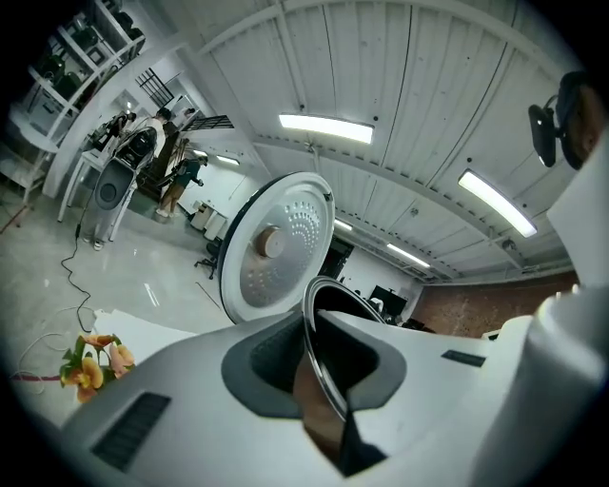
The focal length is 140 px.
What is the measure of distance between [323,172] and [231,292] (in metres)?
3.053

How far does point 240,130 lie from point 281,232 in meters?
3.356

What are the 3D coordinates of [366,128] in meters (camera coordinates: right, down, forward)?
(0.558, -1.080, 1.105)

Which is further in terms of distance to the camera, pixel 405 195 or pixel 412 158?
pixel 405 195

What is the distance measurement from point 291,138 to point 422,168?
2167mm

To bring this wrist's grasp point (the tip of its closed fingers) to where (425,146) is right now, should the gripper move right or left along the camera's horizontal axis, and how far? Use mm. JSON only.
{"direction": "right", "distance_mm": 1335}

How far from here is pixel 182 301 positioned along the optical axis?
1.291 m

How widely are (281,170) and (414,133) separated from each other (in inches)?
121.12

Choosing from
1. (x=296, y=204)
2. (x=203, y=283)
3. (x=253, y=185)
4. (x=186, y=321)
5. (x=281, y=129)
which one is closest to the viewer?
(x=296, y=204)

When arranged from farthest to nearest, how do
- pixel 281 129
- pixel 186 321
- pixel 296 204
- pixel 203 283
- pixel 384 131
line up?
pixel 281 129
pixel 203 283
pixel 384 131
pixel 186 321
pixel 296 204

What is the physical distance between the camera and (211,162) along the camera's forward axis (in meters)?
4.210

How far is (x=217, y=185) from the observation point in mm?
3855

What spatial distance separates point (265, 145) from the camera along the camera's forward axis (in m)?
2.491

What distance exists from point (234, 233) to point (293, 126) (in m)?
2.015

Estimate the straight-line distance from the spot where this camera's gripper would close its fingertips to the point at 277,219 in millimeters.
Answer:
111

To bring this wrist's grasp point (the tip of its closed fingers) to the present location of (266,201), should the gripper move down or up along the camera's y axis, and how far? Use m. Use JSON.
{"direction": "up", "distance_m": 0.093}

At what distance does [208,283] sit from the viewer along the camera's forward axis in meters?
1.936

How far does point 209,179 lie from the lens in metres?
3.989

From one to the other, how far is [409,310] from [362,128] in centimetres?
528.6

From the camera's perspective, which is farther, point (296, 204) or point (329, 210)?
point (329, 210)

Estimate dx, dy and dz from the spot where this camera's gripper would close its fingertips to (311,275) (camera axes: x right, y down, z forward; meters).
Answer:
(0.000, 0.025, 0.221)

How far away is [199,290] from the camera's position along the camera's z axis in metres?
1.666

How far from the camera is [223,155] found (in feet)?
12.382

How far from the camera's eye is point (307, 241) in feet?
0.881

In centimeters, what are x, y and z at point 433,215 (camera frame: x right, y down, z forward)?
(217.6, -46.3, 201.6)

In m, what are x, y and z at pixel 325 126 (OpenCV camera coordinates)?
(0.193, -1.254, 1.314)

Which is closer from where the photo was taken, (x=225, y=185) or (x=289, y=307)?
(x=289, y=307)
